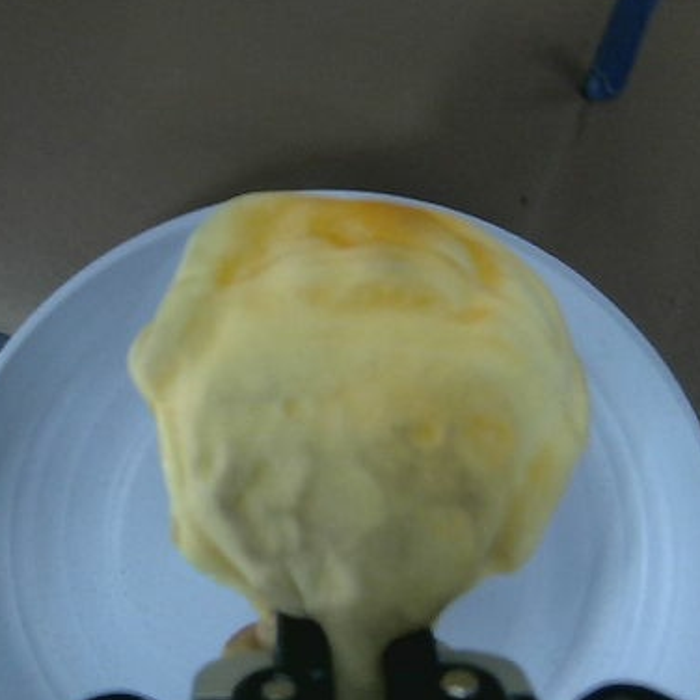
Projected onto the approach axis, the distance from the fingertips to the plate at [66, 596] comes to 7.5 cm.
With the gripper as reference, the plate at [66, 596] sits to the left.
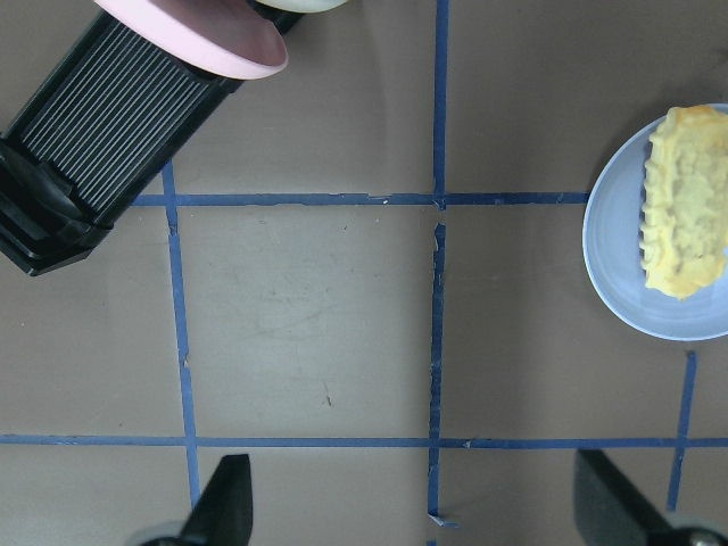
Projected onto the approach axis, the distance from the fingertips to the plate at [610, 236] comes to 31.7 cm.
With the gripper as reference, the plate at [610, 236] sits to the right.
